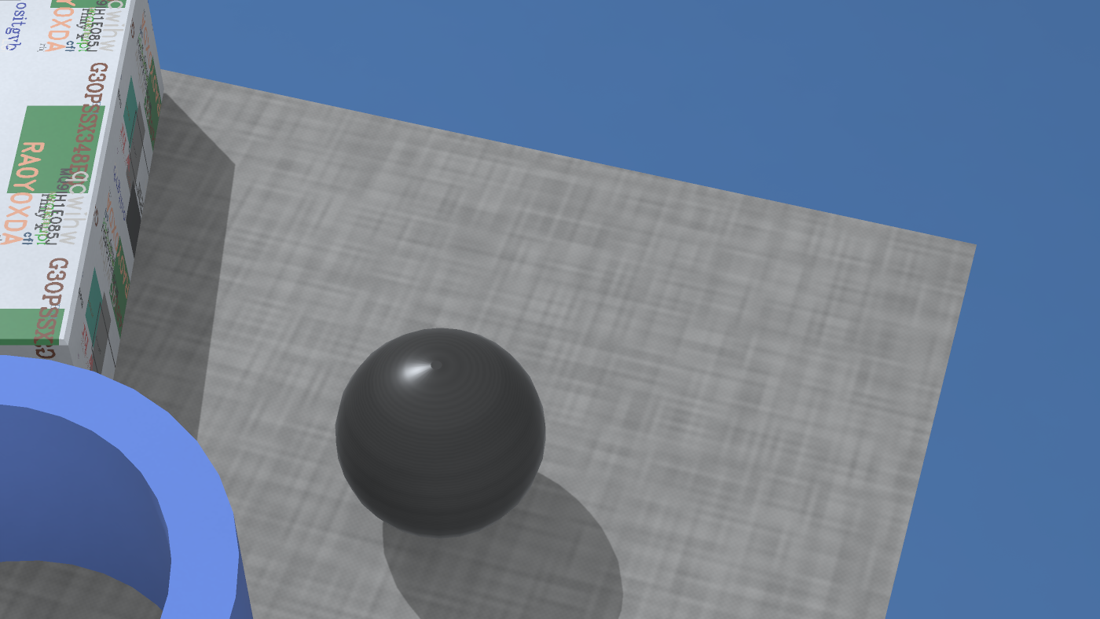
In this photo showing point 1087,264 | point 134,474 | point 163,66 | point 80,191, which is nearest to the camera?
point 134,474

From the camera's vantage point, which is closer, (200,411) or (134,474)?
(134,474)

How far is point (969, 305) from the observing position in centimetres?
134.1

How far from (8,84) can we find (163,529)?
0.123 metres

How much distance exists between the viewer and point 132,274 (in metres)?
0.468

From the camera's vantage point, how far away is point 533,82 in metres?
1.475

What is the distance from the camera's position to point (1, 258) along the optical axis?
0.420 metres

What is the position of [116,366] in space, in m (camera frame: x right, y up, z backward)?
(-0.090, -0.012, -0.451)

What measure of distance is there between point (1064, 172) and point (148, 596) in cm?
109.4

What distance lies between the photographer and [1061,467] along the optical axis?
1258 millimetres

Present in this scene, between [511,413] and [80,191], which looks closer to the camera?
[511,413]

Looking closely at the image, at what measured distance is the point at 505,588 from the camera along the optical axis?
0.414 meters

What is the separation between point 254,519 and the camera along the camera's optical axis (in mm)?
425

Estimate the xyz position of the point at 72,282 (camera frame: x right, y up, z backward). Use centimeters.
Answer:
(-9.1, 0.5, -41.6)

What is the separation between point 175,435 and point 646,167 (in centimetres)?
105.6

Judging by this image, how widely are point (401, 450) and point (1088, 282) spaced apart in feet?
3.362

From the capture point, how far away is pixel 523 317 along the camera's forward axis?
46.0cm
